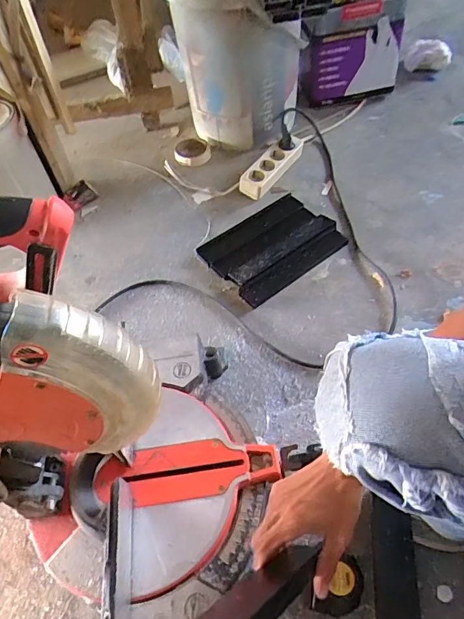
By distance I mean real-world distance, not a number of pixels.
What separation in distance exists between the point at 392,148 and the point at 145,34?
2.156 feet

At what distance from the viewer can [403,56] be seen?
3.645 ft

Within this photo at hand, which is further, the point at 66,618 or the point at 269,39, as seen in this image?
the point at 269,39

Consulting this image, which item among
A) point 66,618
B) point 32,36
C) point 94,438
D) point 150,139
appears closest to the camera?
point 94,438

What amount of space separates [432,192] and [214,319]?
1.768 ft

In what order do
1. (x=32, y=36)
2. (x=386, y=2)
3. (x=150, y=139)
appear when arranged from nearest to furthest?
(x=32, y=36), (x=386, y=2), (x=150, y=139)

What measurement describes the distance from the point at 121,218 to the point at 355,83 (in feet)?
2.159

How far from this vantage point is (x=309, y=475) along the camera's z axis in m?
0.483

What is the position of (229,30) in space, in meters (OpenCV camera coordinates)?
(-0.005, -0.550, 0.890)

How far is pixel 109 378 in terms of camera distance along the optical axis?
1.182 ft

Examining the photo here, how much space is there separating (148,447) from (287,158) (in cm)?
71.2

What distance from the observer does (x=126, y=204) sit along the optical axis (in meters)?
1.041

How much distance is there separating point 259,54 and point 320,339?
0.600 metres

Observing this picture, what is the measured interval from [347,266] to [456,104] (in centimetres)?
57.5

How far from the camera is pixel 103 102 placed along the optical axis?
1098mm

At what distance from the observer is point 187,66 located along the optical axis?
1018 mm

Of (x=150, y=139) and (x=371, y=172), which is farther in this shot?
(x=150, y=139)

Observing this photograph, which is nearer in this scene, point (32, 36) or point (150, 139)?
point (32, 36)

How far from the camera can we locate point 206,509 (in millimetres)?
559

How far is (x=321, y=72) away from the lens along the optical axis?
108.7cm

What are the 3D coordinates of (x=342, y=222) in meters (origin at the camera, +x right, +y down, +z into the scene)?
(0.226, -0.178, 0.924)

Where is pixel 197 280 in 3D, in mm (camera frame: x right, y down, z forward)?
(-67, -56, 871)

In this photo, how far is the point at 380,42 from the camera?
3.370ft
